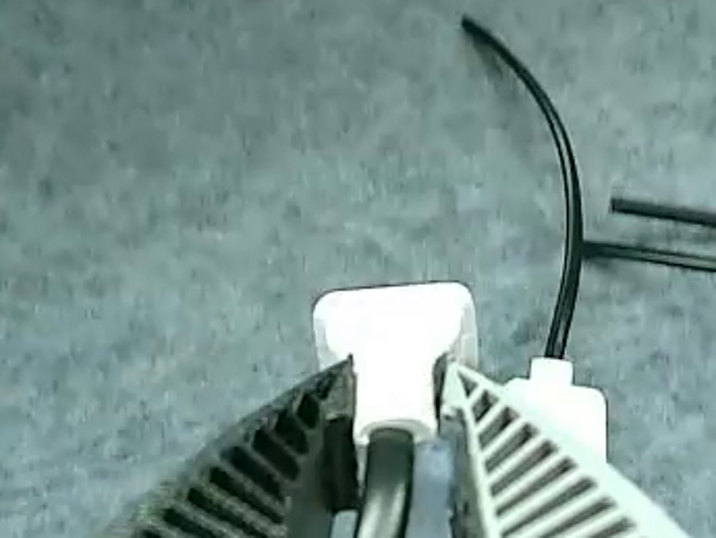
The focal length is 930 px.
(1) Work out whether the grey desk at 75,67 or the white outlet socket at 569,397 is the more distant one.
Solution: the grey desk
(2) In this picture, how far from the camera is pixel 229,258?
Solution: about 28.6 centimetres
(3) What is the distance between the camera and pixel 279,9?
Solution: about 31.5 centimetres
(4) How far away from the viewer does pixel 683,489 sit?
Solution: about 25.7 centimetres
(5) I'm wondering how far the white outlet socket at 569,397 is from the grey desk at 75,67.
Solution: about 18.9 centimetres
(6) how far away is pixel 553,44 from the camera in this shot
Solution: about 30.6 centimetres
